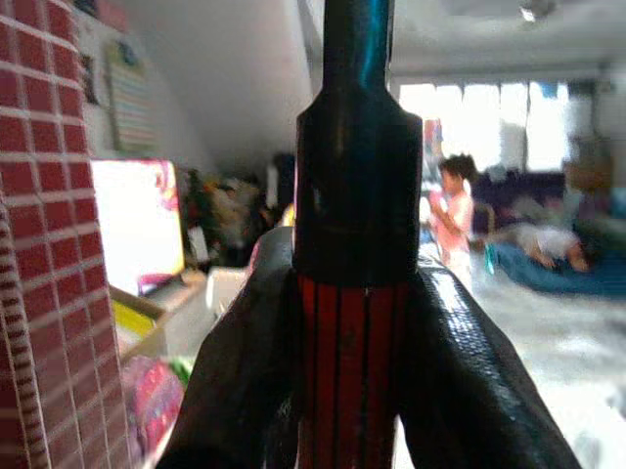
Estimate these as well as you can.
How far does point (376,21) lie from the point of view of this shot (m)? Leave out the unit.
0.059
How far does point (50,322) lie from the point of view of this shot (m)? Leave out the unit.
0.482
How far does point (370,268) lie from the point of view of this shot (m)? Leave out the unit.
0.064
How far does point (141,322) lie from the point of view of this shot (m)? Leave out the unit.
1.047
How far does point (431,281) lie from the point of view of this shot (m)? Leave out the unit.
0.073
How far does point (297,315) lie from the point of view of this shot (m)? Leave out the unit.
0.066
